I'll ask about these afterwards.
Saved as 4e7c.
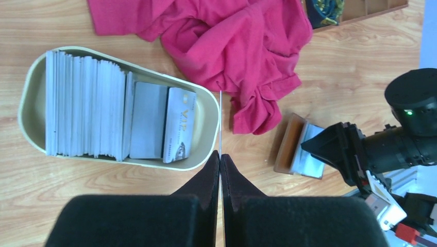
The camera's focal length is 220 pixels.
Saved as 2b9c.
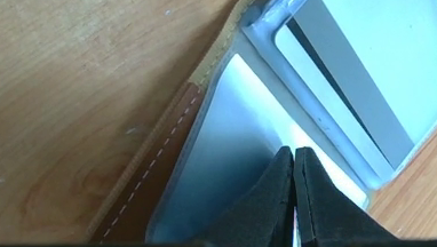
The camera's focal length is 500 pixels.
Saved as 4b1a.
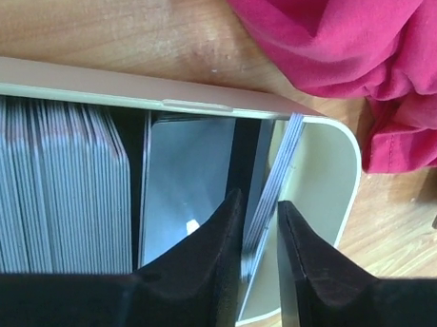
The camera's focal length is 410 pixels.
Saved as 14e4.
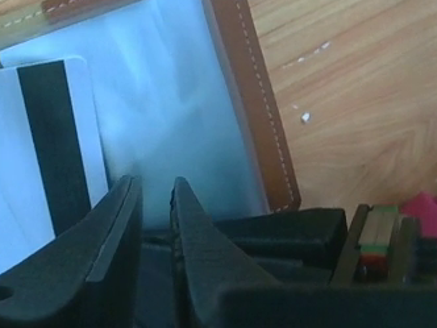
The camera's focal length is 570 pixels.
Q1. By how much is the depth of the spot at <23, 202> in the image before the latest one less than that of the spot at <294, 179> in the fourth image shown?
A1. 111 millimetres

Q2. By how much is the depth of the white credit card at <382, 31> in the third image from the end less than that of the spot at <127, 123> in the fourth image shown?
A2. 29 millimetres

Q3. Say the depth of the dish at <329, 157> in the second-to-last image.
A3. 192 millimetres

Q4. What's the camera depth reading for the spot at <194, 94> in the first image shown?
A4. 272 millimetres

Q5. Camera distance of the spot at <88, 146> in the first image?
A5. 195 millimetres

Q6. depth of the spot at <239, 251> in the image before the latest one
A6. 122 millimetres

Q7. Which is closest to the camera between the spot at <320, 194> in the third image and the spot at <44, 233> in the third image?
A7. the spot at <44, 233> in the third image

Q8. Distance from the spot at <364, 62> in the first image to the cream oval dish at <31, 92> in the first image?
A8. 602 millimetres

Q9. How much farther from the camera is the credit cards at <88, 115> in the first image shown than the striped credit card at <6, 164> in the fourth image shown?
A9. 32 millimetres

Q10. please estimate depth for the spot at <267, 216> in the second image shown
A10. 91 millimetres

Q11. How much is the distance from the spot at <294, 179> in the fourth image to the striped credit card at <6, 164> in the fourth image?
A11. 103 millimetres

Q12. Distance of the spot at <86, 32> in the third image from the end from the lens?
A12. 115 millimetres

